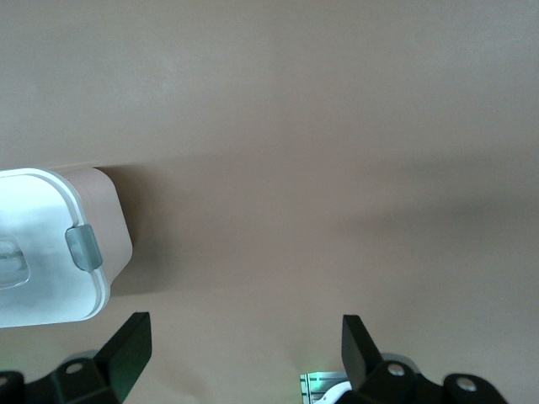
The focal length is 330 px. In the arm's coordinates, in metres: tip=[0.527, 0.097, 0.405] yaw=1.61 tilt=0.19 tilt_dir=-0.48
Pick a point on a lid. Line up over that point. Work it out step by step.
Lid: pixel (53, 282)
Going straight down, the gripper lands at: (284, 173)
Gap right in the picture: about -0.335 m
Gap up in the picture: about -0.137 m
Picture right, in the arm's axes = (cos(yaw), sin(yaw)) = (cos(1.61), sin(1.61)) = (-0.039, 0.999)
Picture up, in the arm's axes = (-sin(yaw), cos(yaw)) = (-0.999, -0.039)
Move = gap right * picture right + gap up * picture up = -0.335 * (-0.039, 0.999) + (-0.137) * (-0.999, -0.039) = (0.150, -0.329) m
Goal = tip + move = (0.527, 0.097) + (0.150, -0.329) = (0.677, -0.232) m
Length of the move = sqrt(0.150^2 + (-0.329)^2) = 0.362 m
Lined up before the move (within 0.02 m)? 0.362 >= 0.02, so no
